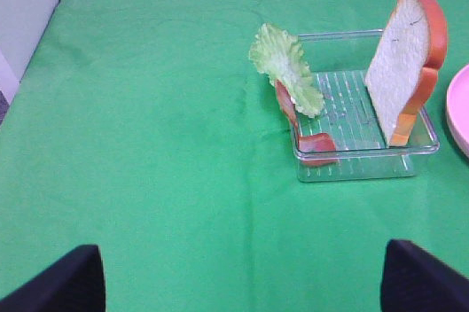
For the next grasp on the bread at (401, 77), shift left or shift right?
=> right
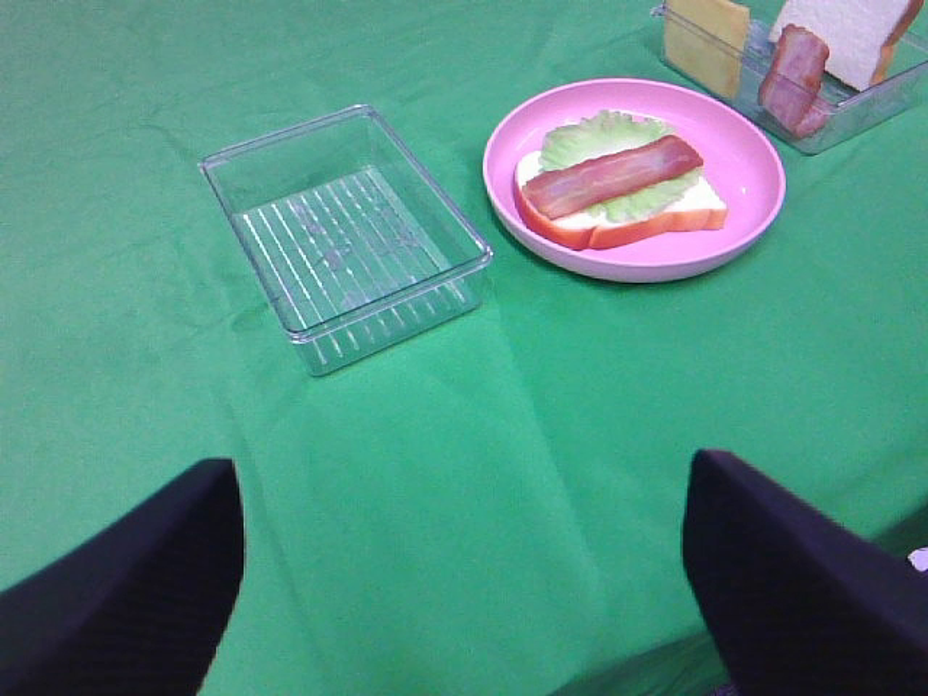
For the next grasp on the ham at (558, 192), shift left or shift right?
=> right
